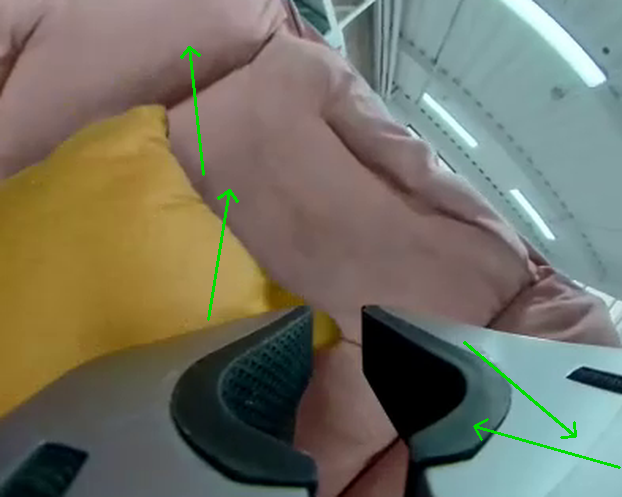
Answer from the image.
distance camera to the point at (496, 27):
132.5 cm.
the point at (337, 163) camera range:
18.2 cm.
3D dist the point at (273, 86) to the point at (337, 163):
10.1 cm.
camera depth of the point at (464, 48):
193.7 cm.
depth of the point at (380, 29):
240.9 cm.
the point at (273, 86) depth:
19.0 cm.
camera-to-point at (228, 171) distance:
19.0 cm.
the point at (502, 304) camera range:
18.7 cm.
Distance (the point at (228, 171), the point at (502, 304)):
27.2 cm.
